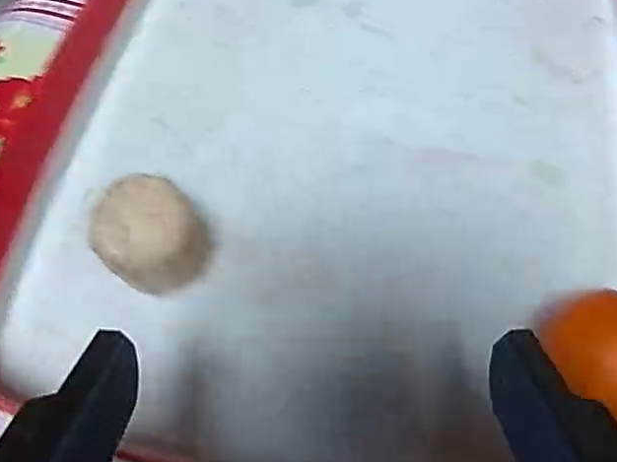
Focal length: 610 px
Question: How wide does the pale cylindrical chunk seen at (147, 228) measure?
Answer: 3.4 centimeters

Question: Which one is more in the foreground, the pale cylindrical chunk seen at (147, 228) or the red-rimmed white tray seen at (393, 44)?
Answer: the pale cylindrical chunk

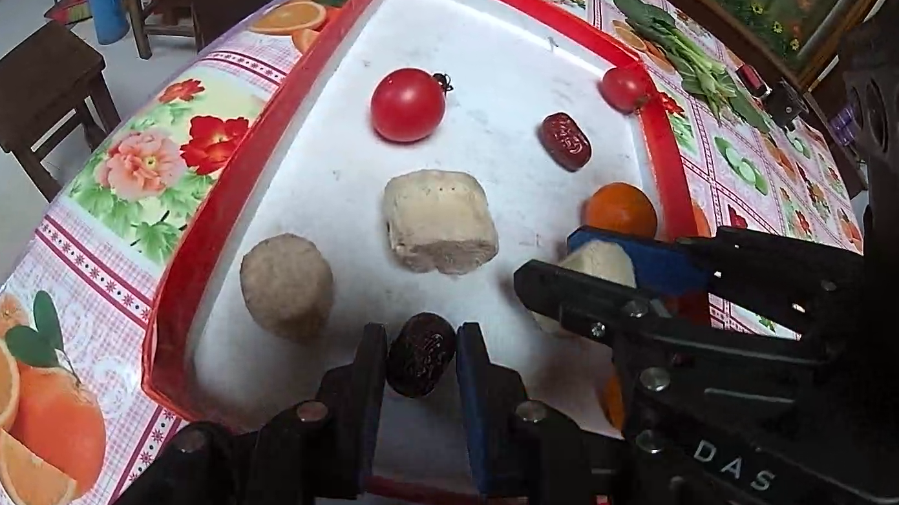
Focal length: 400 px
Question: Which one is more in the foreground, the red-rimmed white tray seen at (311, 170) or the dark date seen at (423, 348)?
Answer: the dark date

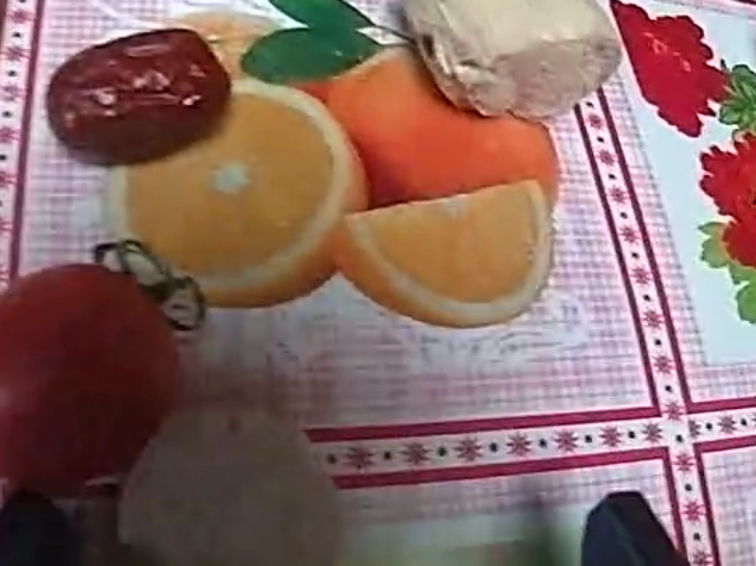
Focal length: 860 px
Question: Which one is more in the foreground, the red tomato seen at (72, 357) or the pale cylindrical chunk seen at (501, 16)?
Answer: the red tomato

